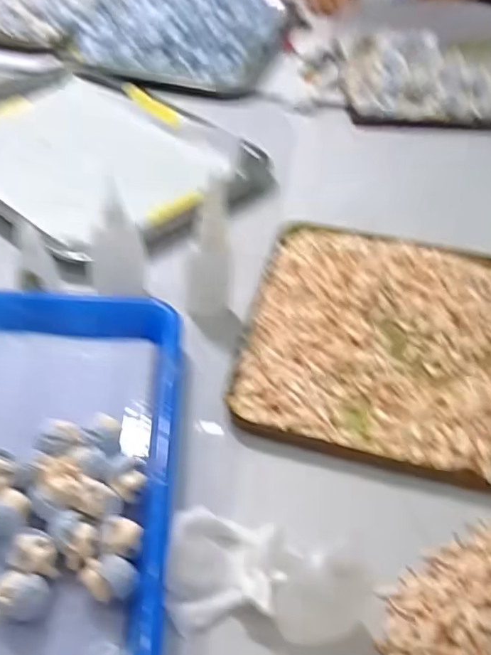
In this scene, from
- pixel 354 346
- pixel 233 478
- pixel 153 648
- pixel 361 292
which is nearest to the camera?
pixel 153 648

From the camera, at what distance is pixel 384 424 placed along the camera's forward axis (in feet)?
1.236

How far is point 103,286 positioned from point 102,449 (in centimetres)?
17.5

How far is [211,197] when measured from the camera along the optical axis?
0.412 meters

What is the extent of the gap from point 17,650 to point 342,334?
0.310 metres

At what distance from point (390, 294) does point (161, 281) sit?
0.612ft

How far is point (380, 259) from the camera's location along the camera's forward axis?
496mm

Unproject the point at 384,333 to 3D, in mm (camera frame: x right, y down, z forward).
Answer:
(106, 11, 447)

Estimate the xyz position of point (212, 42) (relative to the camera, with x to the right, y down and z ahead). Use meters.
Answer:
(-0.048, -0.340, 0.784)

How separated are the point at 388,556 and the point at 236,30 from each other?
2.324ft

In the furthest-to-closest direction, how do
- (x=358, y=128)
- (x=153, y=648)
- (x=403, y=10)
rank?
(x=403, y=10), (x=358, y=128), (x=153, y=648)

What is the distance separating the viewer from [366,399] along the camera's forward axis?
394mm

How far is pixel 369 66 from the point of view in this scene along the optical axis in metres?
0.794

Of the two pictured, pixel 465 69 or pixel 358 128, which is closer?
pixel 358 128

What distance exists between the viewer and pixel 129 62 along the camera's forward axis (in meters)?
0.757

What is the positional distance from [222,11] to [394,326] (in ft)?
1.783

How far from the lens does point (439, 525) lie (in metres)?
0.322

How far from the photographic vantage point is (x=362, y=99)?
2.405 ft

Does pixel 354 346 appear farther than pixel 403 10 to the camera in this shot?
No

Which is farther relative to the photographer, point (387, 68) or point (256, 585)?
point (387, 68)

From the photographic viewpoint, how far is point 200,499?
31.8 cm

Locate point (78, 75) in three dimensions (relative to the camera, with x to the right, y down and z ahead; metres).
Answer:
(-0.207, -0.291, 0.729)

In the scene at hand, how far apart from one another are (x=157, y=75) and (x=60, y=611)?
0.676 metres
